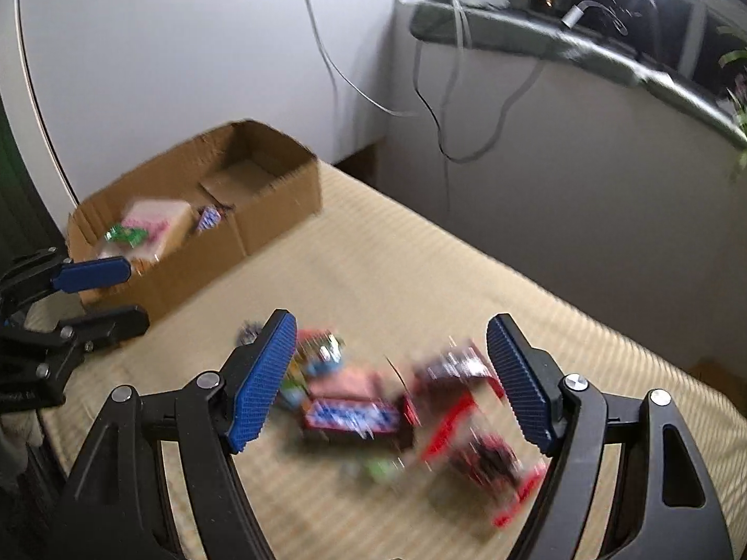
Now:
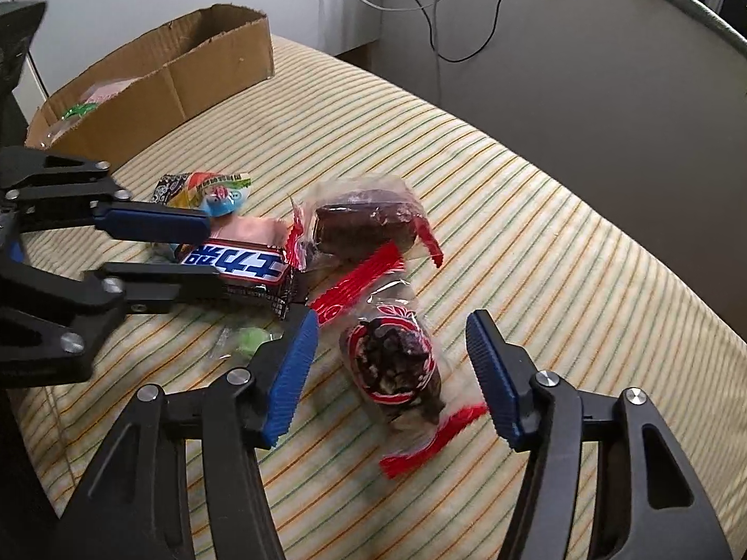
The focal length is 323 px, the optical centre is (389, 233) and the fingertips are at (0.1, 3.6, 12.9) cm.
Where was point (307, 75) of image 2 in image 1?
[353, 213]
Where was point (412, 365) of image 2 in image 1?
[491, 451]
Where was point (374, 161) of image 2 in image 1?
[436, 314]
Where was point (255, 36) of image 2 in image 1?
[309, 180]
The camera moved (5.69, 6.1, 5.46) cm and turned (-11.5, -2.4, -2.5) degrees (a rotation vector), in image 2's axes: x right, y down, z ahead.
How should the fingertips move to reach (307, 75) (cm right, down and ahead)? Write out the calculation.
Same point in image 1: (353, 213)
Lens distortion: too large to triangulate
Depth by eye ≈ 27.2 cm
Right of the camera ≈ -7.8 cm
Down from the camera ≈ -15.0 cm
Offset = (right, down, depth) − fingertips = (-7.8, -15.0, 27.2) − (0.1, 3.6, 12.9) = (-7.9, -18.6, 14.3) cm
Is that point where the fingertips would close? no
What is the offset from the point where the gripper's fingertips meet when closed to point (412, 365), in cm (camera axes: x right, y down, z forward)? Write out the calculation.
Same point in image 1: (491, 451)
Lens distortion: too large to triangulate
Depth by eye ≈ 10.7 cm
Right of the camera ≈ 0.8 cm
Down from the camera ≈ 4.6 cm
Offset = (right, down, depth) − fingertips = (0.8, 4.6, 10.7) − (0.1, 3.6, 12.9) = (0.7, 1.0, -2.2) cm
Is that point where the fingertips would close? yes
